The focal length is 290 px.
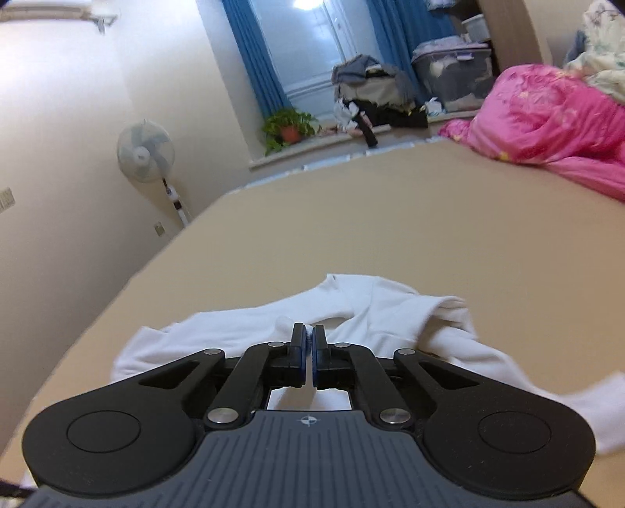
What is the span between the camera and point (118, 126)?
1767mm

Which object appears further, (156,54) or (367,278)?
(156,54)

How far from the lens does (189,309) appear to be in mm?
586

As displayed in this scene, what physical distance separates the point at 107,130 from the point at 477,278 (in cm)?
244.4

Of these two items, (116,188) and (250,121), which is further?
(250,121)

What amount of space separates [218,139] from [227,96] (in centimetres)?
34.4

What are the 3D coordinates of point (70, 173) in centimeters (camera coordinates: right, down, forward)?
(-161.1, -57.9, 139.0)

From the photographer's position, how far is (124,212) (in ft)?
6.019

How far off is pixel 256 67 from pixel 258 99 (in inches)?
13.13

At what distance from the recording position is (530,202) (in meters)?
0.541

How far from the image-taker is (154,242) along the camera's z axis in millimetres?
2098

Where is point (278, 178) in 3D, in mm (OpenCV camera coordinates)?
(-177, -429, 1493)

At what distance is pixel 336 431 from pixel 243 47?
296.8cm

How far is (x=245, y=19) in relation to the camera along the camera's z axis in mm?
2017

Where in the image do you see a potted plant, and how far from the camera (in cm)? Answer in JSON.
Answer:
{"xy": [289, 127], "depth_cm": 226.7}

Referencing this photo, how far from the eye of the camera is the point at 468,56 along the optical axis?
1.483 meters

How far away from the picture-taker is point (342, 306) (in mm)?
420

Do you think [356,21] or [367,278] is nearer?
[367,278]

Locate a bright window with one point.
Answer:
(309,51)
